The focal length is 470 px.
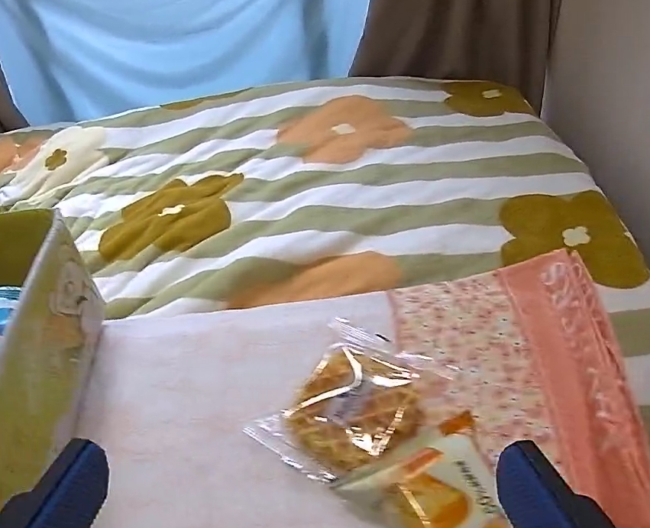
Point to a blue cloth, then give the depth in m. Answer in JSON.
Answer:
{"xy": [175, 6], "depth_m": 1.015}

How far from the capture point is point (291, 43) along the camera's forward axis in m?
1.119

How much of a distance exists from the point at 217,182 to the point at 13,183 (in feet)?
1.559

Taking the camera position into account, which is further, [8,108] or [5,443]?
[8,108]

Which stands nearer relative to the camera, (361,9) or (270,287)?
(270,287)

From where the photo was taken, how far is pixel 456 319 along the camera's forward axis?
1.022 ft

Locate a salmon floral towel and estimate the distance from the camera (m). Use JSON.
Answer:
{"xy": [564, 373], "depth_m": 0.268}

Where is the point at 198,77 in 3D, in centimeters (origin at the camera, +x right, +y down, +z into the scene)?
(-32.3, -49.8, 113.6)

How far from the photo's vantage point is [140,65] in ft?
3.584

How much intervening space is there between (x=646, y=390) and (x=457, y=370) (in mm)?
287

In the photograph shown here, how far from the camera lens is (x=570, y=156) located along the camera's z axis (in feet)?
2.331

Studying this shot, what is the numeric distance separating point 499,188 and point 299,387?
501mm

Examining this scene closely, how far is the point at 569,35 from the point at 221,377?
3.391ft

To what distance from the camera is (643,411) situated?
0.384 m

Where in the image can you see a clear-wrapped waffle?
(354, 415)

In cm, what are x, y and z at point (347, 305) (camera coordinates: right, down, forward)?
(1.6, 2.9, 32.8)

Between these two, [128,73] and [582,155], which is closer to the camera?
[582,155]

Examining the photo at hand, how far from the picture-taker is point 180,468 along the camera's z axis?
0.243 m

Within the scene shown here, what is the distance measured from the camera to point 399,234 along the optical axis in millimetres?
599

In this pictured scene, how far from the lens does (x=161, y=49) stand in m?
1.077

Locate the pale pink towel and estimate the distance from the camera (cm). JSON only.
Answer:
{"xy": [205, 480], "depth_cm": 23.7}
